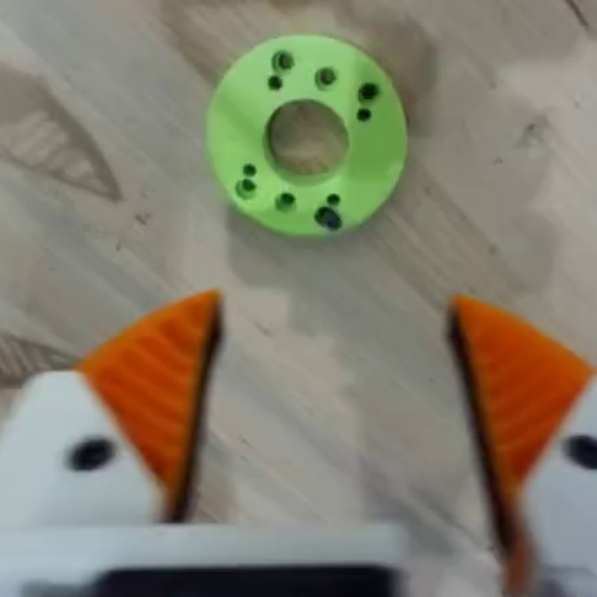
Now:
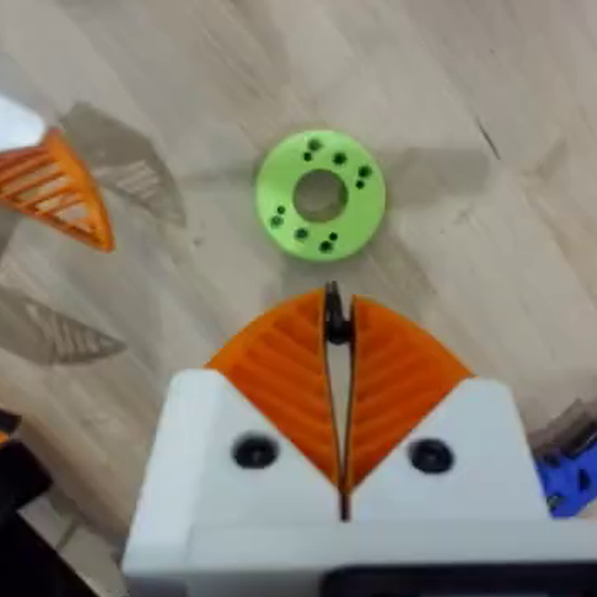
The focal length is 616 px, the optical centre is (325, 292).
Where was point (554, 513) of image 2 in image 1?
out of view
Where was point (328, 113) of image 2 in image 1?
[300, 2]
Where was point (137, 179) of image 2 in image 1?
[37, 140]
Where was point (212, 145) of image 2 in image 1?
[132, 75]
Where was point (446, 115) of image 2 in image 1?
out of view
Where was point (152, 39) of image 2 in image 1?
out of view
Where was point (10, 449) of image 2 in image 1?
out of view
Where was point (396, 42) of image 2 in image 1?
out of view
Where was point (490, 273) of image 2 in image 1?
[579, 213]
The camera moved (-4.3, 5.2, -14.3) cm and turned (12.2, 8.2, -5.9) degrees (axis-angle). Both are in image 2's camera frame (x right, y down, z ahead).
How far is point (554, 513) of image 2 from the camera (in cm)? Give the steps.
In image 1: out of view, so can't triangulate
Estimated depth: about 45.8 cm
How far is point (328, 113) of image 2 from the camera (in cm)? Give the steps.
In image 1: (300, 2)
Lens distortion: small
Without the rotation = (300, 2) rotated by (-12.2, -8.2, 5.9) degrees = (237, 142)
Shift in x = 237 - 328 = -91 px
Pixels from centre = 237 - 325 = -88 px
Depth = (focal length * move right - pixels from centre * move ahead) / shift = (616 * (-4.3) - (-88) * (-14.3)) / (-91) = (-2648.8 - 1258.4) / (-91) = -3907.2 / (-91) = 42.9 cm
